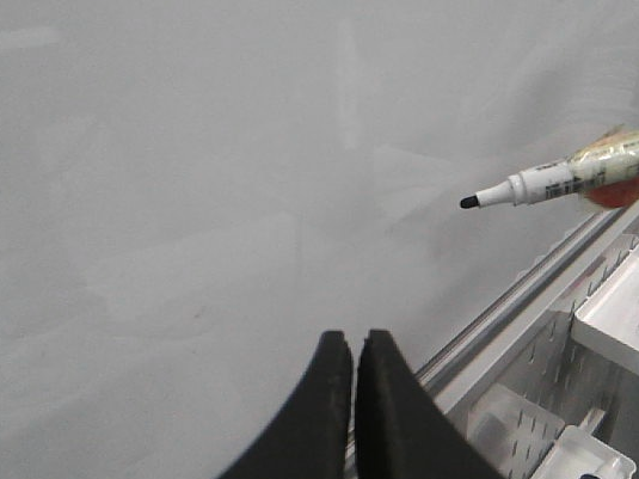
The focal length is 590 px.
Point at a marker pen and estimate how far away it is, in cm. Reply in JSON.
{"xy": [632, 154], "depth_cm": 24.4}
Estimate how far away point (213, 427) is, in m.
0.236
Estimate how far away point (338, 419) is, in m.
0.081
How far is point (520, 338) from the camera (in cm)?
44.0
